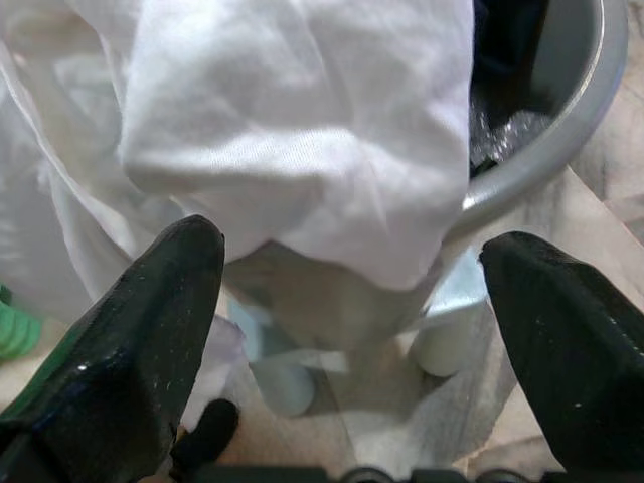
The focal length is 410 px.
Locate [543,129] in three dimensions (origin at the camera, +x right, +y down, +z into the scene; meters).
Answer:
(0.093, -0.047, 0.170)

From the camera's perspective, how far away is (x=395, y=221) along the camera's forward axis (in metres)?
0.14

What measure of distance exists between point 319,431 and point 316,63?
2.138 ft

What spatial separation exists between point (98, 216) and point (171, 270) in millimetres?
106

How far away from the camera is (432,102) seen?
121 millimetres

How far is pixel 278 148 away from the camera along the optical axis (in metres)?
0.12

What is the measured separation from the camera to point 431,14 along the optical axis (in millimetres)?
116

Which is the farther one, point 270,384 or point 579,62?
point 270,384

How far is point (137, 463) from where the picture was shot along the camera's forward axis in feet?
0.21

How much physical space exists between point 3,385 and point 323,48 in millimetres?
920

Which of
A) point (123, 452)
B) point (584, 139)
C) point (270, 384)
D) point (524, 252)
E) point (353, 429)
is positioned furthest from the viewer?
point (353, 429)

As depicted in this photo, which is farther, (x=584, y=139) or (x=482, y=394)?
(x=482, y=394)

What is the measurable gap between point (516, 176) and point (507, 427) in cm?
61.0

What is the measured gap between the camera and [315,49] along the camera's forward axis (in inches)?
4.32

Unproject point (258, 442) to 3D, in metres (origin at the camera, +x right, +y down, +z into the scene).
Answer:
(-0.104, 0.329, 0.661)

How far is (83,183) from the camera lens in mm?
158

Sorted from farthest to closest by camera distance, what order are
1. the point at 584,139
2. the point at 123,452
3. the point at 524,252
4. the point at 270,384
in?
the point at 270,384
the point at 584,139
the point at 524,252
the point at 123,452

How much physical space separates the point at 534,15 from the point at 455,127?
16.2cm

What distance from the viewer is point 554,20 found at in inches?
8.57

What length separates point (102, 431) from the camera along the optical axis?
5.8 centimetres

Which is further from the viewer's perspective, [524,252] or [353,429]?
[353,429]

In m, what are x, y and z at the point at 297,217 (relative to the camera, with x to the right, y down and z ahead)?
(-0.008, -0.007, 0.133)

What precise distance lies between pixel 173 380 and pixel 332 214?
0.07 meters
